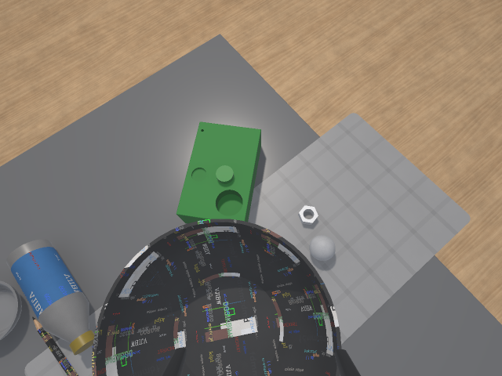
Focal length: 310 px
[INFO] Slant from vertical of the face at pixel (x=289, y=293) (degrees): 35 degrees
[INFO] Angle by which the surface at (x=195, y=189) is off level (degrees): 0 degrees
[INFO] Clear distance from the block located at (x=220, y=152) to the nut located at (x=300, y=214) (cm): 8cm
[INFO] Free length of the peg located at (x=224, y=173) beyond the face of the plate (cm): 1cm
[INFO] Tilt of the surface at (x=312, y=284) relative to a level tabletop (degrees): 82 degrees
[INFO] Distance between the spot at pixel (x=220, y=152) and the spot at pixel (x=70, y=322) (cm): 30cm
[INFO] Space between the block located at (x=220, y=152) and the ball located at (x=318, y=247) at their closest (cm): 10cm
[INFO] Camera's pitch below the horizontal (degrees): 70 degrees
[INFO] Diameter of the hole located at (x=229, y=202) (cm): 4cm
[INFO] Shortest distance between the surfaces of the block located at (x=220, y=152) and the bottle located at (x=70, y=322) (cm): 17cm
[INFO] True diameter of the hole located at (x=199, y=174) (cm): 2cm
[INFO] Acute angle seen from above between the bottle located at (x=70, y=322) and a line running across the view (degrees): 49 degrees
